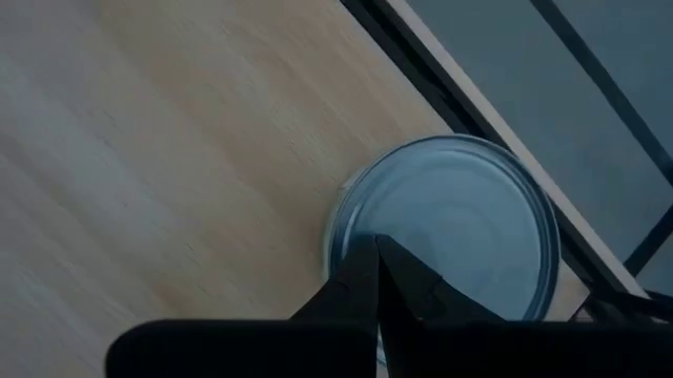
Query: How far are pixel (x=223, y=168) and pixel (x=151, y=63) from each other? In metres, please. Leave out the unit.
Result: 0.049
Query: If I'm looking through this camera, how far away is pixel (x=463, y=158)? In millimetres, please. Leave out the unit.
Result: 122
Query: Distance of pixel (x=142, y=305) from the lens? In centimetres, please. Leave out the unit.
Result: 12.8
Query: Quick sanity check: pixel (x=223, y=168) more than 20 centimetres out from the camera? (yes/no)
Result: no
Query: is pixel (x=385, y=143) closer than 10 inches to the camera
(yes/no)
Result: yes
